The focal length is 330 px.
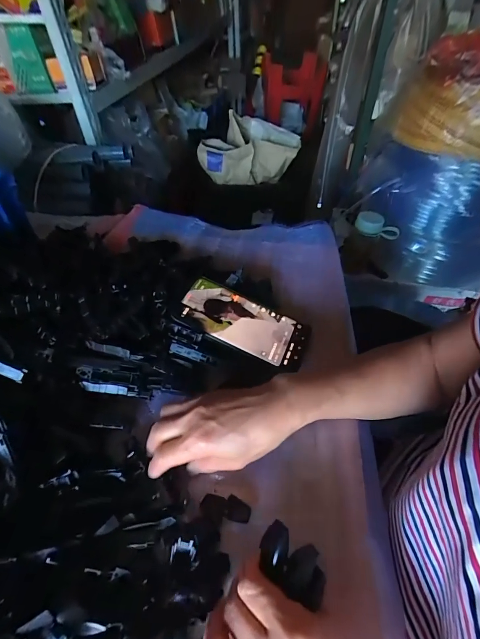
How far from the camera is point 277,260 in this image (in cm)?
53.7

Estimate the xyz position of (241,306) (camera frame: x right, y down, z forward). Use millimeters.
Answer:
(2, -17, 417)

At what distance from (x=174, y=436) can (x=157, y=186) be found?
1.183 m

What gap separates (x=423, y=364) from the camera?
1.055 ft

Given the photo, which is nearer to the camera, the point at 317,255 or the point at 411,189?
the point at 317,255

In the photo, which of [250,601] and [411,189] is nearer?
[250,601]

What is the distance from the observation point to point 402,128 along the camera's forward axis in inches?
27.91

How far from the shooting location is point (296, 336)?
0.405 meters

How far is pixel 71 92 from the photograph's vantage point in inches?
32.16

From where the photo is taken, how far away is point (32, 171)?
0.779 m

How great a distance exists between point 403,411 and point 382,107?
2.840 feet

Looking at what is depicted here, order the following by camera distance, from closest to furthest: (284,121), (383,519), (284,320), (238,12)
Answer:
(383,519) → (284,320) → (238,12) → (284,121)

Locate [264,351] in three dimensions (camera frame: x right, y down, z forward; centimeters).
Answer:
(2.8, 3.7, 38.4)

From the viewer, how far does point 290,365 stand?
382 mm

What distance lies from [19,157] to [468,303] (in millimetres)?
1156

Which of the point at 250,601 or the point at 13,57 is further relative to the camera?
the point at 13,57

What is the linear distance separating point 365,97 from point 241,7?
39.36 inches

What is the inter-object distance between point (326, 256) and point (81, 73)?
2.494 feet

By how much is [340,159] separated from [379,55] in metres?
0.304

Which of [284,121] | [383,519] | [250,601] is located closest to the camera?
[250,601]

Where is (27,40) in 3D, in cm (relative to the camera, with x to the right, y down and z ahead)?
(-48.8, -63.9, 75.4)

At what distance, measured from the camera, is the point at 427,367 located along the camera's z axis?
0.321 meters

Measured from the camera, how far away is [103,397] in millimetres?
351
